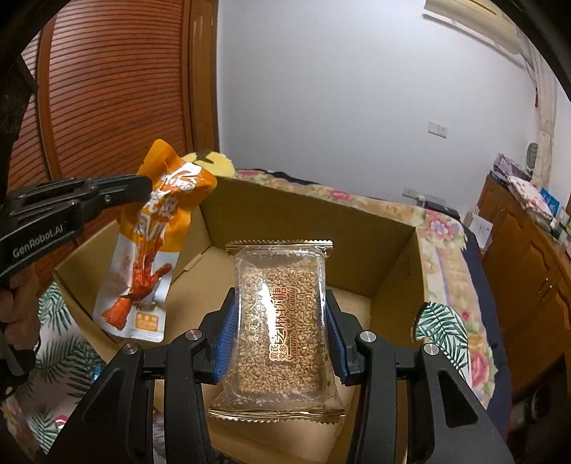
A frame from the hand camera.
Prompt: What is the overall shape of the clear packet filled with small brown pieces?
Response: Roughly rectangular

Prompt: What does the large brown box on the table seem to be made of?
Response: It seems to be made of cardboard.

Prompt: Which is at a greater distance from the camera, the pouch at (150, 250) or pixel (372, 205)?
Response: pixel (372, 205)

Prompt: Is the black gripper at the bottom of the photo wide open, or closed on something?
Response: It is closed on a clear packet.

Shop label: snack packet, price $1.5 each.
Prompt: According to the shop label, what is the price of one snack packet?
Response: $1.5

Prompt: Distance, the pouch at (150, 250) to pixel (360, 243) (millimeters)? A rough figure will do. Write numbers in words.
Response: two hundred sixteen millimetres

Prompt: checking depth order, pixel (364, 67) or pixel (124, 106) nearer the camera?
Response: pixel (124, 106)

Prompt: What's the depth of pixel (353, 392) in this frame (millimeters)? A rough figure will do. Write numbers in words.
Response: one hundred seventy-six millimetres

